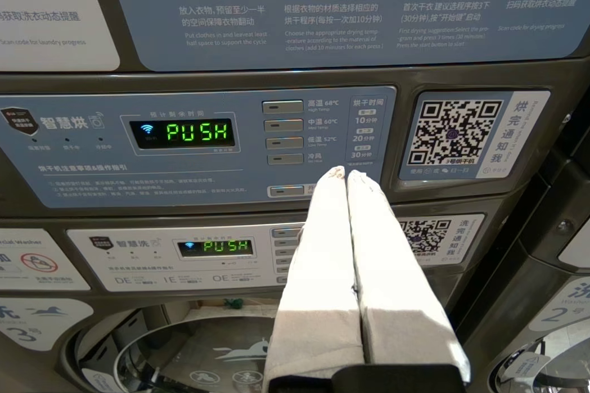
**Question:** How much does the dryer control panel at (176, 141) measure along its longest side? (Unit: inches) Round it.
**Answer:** 11 in

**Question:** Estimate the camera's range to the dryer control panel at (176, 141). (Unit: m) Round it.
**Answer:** 0.27 m

